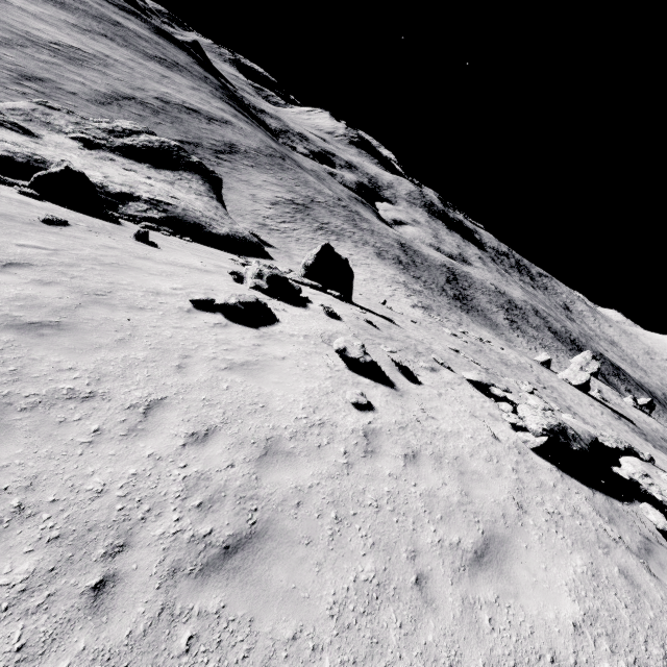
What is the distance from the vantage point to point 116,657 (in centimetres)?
332

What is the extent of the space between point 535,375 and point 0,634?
116 feet

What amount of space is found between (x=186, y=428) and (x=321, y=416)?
105 inches

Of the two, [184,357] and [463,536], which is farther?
[184,357]

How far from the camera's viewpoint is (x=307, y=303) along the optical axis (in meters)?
12.9

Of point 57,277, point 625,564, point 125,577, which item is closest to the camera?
point 125,577

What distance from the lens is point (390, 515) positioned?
5.73m

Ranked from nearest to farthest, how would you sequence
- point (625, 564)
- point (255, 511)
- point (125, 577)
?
point (125, 577) → point (255, 511) → point (625, 564)

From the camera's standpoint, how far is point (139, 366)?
6.78 meters

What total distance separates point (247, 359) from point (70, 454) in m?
3.95

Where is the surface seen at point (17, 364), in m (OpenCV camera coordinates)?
(-5.39, 0.52, 5.68)

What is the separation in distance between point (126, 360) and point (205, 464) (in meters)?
3.06

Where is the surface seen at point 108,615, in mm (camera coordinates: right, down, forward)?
(-2381, 2988, 3535)

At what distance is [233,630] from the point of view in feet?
12.5

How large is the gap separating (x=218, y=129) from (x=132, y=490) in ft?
286

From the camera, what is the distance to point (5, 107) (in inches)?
1183

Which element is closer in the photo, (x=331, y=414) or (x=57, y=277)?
(x=331, y=414)

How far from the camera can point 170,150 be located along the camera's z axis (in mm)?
36938

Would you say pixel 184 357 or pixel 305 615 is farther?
pixel 184 357

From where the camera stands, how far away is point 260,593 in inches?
164

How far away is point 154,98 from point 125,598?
88148 millimetres

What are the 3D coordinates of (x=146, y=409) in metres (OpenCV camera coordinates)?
(-3.30, 1.33, 5.89)

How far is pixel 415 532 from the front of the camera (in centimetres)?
564
